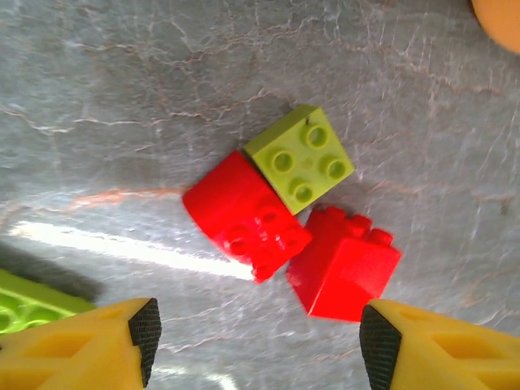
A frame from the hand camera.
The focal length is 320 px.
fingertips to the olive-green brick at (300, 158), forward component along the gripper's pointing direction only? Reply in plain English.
Around 4.9 cm to go.
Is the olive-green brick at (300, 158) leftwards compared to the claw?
nope
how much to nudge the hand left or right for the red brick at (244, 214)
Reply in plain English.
Estimate: 0.7 cm to the left.
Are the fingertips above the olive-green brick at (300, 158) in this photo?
Nope.
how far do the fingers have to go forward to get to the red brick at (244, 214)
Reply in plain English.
Estimated 4.2 cm.
